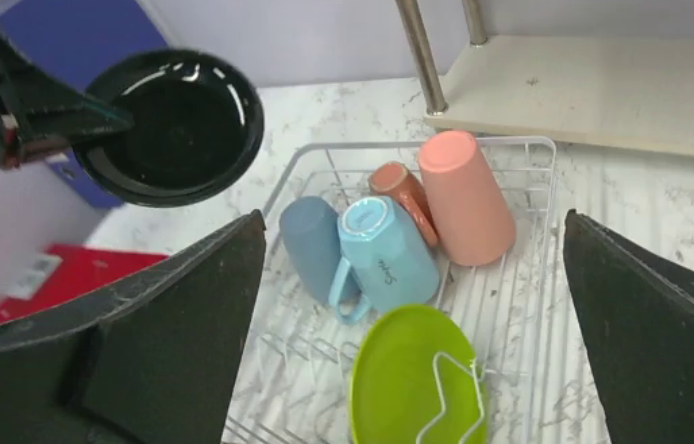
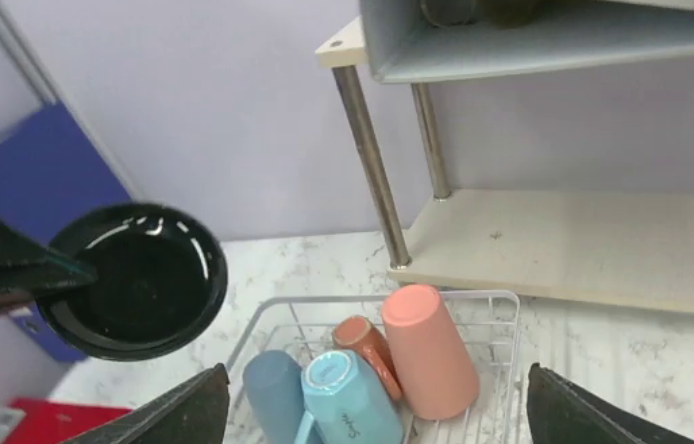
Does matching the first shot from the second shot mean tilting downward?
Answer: Yes.
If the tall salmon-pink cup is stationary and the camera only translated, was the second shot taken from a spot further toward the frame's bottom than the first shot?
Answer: No.
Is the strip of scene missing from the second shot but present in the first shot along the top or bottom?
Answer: Bottom.
